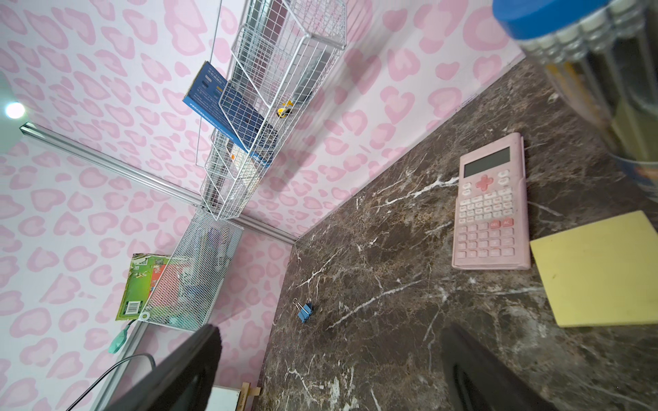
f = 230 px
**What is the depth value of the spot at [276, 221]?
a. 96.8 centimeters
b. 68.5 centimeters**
a.

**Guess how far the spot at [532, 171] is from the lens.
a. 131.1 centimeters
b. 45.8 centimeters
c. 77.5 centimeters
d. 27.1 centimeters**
d.

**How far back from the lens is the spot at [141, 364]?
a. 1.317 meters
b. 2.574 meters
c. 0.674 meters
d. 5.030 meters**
c.

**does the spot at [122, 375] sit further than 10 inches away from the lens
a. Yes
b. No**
a.

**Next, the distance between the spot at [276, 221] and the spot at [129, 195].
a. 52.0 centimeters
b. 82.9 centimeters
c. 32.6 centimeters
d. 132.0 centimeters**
a.

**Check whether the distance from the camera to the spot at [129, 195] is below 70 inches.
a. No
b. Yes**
b.

